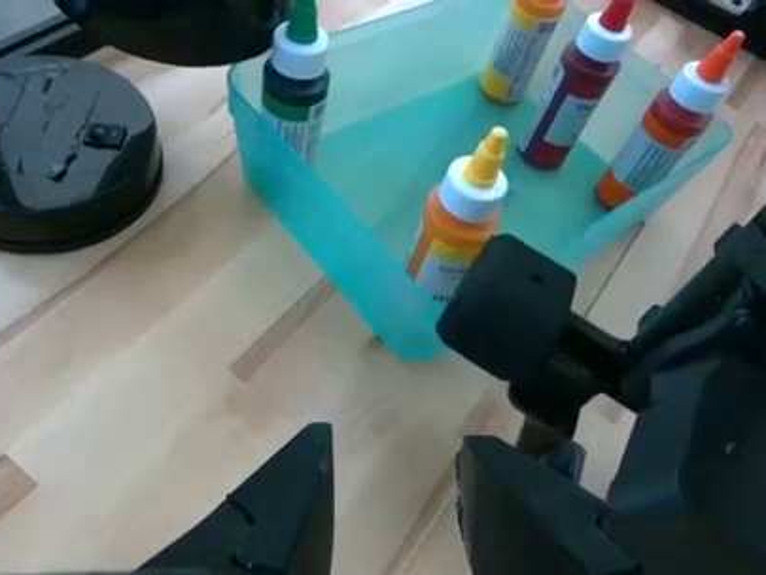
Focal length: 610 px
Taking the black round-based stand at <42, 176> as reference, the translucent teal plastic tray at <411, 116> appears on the right side in the photo.
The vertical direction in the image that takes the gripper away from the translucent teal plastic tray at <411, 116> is down.
